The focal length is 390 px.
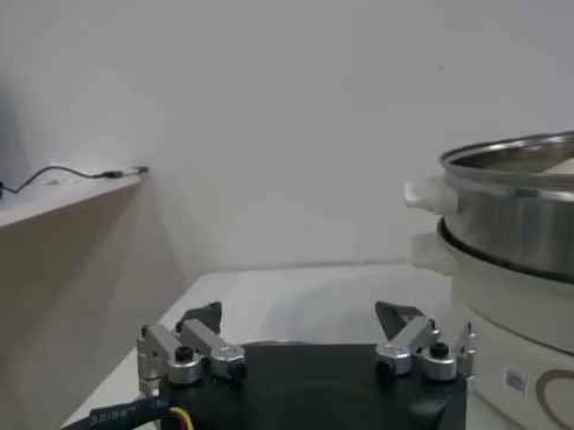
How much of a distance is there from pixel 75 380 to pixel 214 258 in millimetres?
483

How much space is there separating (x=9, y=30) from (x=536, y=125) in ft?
3.078

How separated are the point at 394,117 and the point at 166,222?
0.461 metres

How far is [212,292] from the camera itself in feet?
2.139

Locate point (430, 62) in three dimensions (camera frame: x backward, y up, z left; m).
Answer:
(-0.607, 0.239, -0.226)

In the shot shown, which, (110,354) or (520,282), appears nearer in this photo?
(520,282)

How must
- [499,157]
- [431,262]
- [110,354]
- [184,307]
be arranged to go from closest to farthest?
[431,262] < [499,157] < [184,307] < [110,354]

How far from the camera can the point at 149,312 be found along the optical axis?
0.801 m

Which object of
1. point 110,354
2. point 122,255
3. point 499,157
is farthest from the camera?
point 110,354

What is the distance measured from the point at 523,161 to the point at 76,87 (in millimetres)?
741

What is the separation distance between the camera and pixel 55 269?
0.812 m

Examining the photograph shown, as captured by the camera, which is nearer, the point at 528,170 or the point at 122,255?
the point at 528,170

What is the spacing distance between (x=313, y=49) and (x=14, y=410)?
1095 mm

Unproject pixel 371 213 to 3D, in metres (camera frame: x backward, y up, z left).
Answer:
(-0.681, 0.003, -0.148)

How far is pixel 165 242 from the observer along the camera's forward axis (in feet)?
2.484

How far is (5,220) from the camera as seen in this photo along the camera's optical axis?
1.459 feet

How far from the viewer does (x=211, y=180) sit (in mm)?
713

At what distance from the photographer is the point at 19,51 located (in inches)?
28.13

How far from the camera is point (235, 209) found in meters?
0.719

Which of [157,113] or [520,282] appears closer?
[520,282]

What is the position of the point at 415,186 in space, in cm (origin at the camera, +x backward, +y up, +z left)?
(-36.3, 2.7, -12.1)

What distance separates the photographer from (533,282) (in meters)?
0.264

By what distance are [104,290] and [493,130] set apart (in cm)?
79.9
